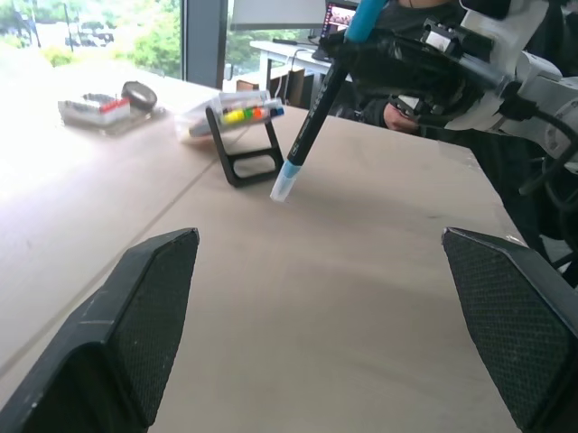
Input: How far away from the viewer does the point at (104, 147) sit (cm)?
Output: around 43.9 centimetres
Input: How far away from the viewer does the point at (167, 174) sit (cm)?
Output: around 40.8 centimetres
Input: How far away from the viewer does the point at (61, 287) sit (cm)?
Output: around 24.4 centimetres
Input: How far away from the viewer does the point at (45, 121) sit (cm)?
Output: around 47.2 centimetres
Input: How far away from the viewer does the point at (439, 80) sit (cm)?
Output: around 22.1 centimetres
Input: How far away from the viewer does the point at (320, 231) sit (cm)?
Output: around 35.5 centimetres
